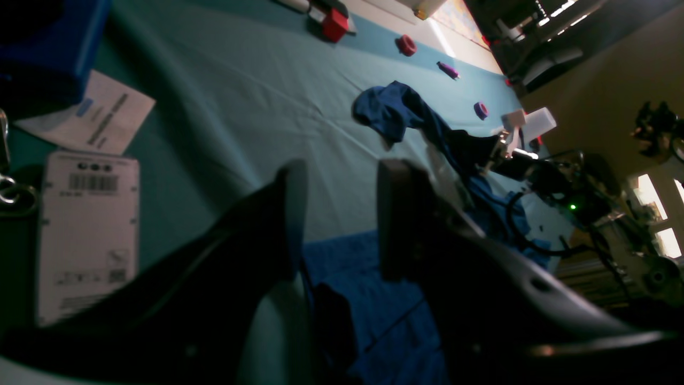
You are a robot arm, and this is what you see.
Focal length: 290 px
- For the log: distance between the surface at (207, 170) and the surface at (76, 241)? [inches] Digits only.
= 4.1
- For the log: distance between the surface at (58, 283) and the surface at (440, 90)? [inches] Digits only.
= 27.9
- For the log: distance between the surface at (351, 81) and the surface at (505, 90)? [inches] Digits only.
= 36.0
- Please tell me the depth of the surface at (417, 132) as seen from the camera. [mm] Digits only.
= 536
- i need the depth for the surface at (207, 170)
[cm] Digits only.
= 25.4
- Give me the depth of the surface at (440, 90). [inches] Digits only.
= 26.8
